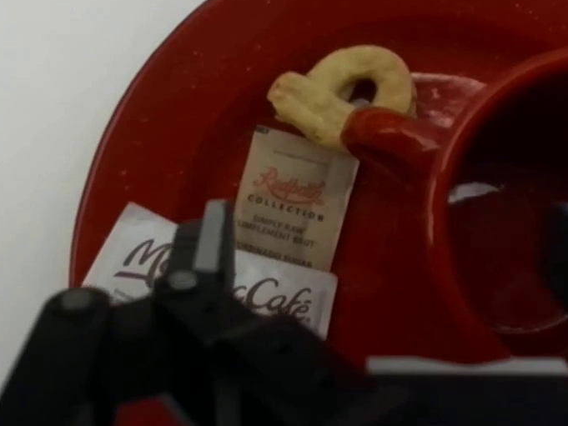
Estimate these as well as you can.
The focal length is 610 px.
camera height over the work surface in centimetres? 23.9cm
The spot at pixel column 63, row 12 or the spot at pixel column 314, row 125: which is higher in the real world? The spot at pixel column 314, row 125
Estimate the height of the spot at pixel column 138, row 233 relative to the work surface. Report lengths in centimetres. 1.7cm
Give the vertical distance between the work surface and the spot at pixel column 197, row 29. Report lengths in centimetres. 2.1cm
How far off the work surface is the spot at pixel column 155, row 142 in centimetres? 1.8cm
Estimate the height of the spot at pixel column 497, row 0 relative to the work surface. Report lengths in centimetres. 1.9cm
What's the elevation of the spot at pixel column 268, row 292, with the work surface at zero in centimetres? 1.8cm
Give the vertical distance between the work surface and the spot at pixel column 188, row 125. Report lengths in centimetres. 1.6cm
